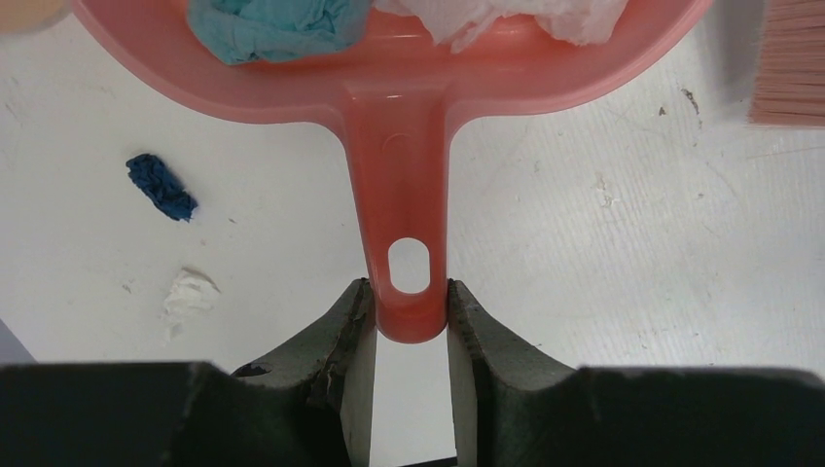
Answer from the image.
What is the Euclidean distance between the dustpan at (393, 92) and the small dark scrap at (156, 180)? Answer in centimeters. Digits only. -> 28.5
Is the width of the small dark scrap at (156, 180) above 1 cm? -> Yes.
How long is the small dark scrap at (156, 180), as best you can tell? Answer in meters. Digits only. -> 0.058
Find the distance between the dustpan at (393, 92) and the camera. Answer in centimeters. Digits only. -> 9.7
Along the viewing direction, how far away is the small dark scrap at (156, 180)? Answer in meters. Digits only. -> 0.310
